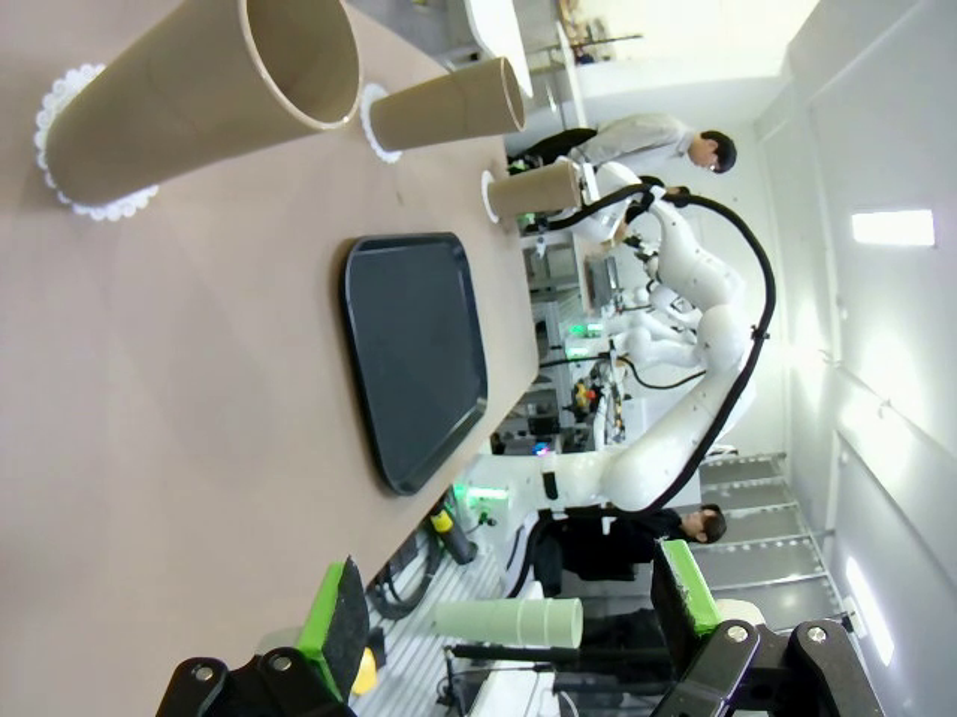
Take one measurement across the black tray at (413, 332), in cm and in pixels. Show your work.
Real size ≈ 26.3 cm
Opposite edges: (397, 237), (437, 468)
Apparent size = √((437 − 397)² + (468 − 237)²) = 234 px
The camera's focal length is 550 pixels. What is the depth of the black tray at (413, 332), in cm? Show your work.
Distance from the camera = focal length × real size / apparent size = 550 × 26.3 / 234 = 61.8 cm
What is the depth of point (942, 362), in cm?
191.9
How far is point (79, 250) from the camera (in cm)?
23.2
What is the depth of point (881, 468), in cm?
265.5
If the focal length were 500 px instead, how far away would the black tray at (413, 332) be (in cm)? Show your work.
Distance from the camera = focal length × real size / apparent size = 500 × 26.3 / 234 = 56.2 cm
